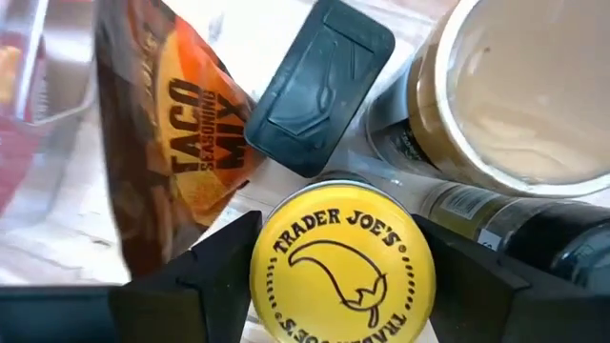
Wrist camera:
Relative to the gripper in the camera image, which side does the taco mix pouch seen at column 181, row 143 occupy, left or right?
left

If the rule is 'grab the wide open-mouthed jar seen at column 524, row 95 unless it is closer to the camera than the taco mix pouch seen at column 181, row 143', should the wide open-mouthed jar seen at column 524, row 95 be grabbed?
no

Sweeping your gaze from the left side of the picture, which of the wide open-mouthed jar seen at column 524, row 95 or the taco mix pouch seen at column 181, row 143 would you notice earlier?
the taco mix pouch

Which is nearer the right edge of the frame, the yellow-lidded jar seen at column 344, row 270 or the wide open-mouthed jar seen at column 524, row 95?
the wide open-mouthed jar

